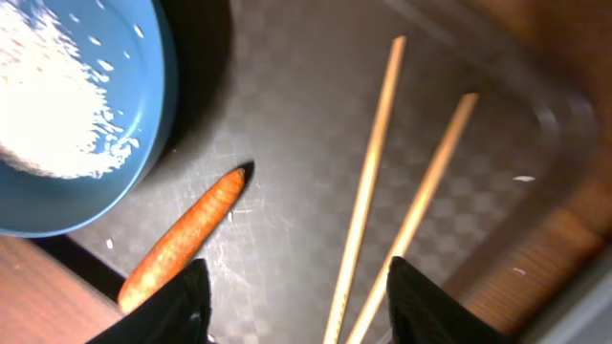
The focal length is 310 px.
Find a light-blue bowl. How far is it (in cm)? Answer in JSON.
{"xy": [50, 205], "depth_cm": 21.8}
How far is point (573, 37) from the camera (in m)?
0.177
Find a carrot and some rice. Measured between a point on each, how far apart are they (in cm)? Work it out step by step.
Carrot: at (173, 251), depth ≈ 20.8 cm
Rice: at (62, 142), depth ≈ 22.3 cm
Offset in the image plane ≈ 11.5 cm
Depth offset = 22.3 - 20.8 = 1.5 cm
Total distance = √(offset in the image plane² + depth offset²) = √(11.5² + 1.5²) = 11.6 cm
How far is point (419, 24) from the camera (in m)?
0.185
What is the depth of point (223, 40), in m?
0.202
